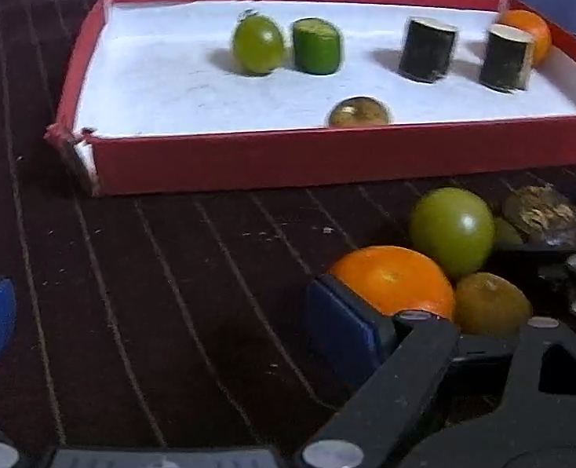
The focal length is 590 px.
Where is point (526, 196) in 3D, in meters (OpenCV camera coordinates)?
(0.099, -0.012, 0.228)

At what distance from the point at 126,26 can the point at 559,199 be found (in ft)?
0.939

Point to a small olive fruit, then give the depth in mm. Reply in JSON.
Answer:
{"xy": [492, 305], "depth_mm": 181}

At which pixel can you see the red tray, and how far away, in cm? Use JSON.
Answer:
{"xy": [373, 163], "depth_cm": 25.6}

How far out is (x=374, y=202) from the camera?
25.4 centimetres

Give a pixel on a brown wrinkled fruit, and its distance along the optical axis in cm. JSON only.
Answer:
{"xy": [545, 218], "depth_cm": 21.8}

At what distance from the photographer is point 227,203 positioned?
9.62 inches

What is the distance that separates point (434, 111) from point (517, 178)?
69 mm

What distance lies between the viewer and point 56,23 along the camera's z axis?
1.301ft

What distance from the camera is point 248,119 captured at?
0.300 metres

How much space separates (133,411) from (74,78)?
169mm

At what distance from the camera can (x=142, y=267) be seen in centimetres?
21.0

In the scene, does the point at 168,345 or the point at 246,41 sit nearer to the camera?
the point at 168,345

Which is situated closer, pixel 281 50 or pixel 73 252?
pixel 73 252

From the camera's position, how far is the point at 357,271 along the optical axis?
0.588 ft

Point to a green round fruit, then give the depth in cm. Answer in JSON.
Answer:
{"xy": [453, 232], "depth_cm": 20.6}

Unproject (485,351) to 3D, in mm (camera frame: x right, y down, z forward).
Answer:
(34, 21, 96)

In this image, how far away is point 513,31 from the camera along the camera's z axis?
1.120 ft

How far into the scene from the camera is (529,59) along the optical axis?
33.6 centimetres

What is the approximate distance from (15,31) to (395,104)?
278mm

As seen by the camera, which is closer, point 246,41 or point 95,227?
point 95,227
